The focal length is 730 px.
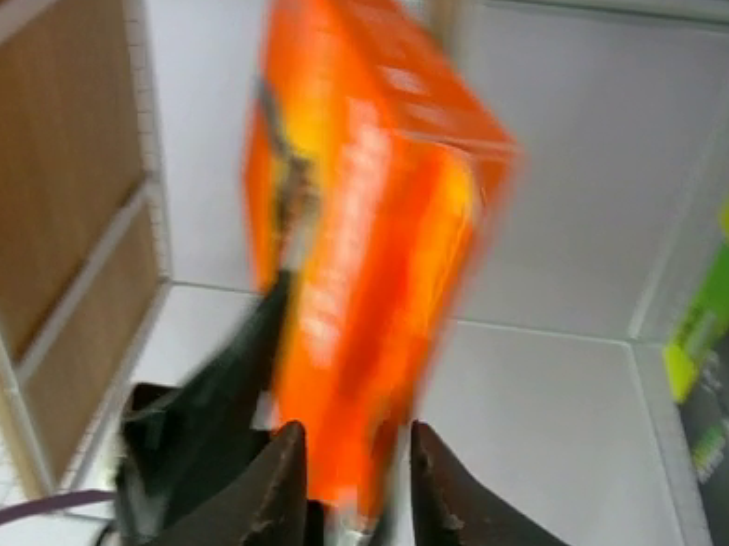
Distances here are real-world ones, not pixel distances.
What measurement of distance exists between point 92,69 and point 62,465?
0.19 metres

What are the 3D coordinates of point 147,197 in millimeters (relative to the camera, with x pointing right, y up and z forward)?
(-132, 45, 450)

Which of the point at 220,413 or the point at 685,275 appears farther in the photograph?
the point at 685,275

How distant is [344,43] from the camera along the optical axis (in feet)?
0.52

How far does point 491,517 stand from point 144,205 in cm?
39.1

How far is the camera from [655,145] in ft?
1.76

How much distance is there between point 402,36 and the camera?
6.63 inches

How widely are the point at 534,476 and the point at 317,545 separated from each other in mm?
246

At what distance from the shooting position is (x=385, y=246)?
13.3 cm

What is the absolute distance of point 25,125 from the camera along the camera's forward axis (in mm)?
292

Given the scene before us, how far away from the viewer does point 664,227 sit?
530 mm

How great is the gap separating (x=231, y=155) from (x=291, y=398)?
1.369ft

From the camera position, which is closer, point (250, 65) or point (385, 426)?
point (385, 426)

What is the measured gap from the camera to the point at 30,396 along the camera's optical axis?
316mm

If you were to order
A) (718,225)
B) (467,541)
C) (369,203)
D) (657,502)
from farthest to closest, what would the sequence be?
(718,225), (657,502), (369,203), (467,541)

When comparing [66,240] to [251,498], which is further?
[66,240]

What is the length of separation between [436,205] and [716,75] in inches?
19.64

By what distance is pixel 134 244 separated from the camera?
438 millimetres

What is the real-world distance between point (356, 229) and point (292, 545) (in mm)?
59

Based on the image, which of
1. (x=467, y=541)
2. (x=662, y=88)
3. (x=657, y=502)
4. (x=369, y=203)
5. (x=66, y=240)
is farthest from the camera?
(x=662, y=88)

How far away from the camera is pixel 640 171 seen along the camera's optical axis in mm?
537

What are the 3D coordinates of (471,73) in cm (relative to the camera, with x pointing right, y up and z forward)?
(8.0, 14.8, 55.6)

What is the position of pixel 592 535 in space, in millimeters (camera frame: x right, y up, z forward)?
(127, -146, 392)
